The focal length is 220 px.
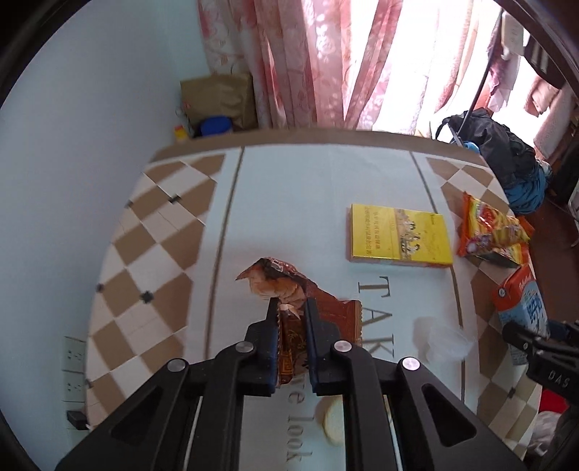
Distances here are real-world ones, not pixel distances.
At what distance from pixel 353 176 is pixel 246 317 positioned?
181 millimetres

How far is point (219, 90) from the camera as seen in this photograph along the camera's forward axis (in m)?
0.700

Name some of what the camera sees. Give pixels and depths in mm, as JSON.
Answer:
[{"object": "crumpled brown snack wrapper", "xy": [275, 283], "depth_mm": 143}, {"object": "yellow box", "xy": [398, 235], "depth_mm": 182}]

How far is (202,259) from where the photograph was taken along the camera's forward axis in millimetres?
197

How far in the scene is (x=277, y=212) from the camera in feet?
0.709

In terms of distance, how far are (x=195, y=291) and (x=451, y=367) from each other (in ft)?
0.784

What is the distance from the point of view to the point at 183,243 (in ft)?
0.680

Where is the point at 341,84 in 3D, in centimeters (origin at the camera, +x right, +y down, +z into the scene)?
(17.4, -55.6, 60.4)

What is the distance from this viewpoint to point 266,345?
7.7 centimetres

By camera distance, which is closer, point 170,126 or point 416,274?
point 416,274

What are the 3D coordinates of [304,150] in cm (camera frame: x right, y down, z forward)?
(1.6, -11.7, 25.7)

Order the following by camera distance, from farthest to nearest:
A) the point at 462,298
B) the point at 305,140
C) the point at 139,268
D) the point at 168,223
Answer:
the point at 305,140
the point at 168,223
the point at 139,268
the point at 462,298

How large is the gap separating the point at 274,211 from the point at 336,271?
8.5cm

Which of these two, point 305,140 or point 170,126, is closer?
point 305,140

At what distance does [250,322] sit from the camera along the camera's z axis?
0.554 feet

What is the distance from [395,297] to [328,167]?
15.8 cm

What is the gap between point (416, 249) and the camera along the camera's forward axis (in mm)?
176

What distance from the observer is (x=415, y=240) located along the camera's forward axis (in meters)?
0.179
